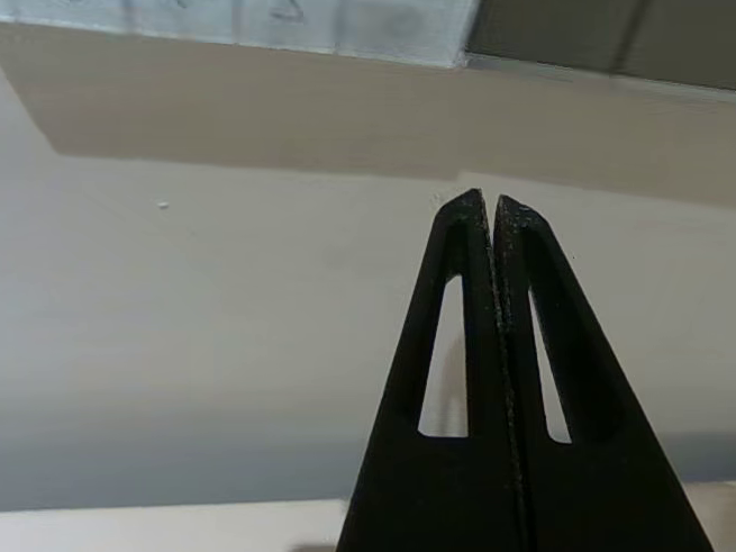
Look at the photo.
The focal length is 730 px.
Let me know the depth of point (707, 52). Answer in cm. Round it.
13 centimeters
Who's farther from the camera here, point (81, 404) or point (619, 134)?
point (81, 404)
Can you tell how far point (542, 249) is from the camera? Answer in cm. Round it.
11 centimeters
How far do you reckon point (81, 404) is from point (545, 206)? Answer in cm. Round it.
16 centimeters
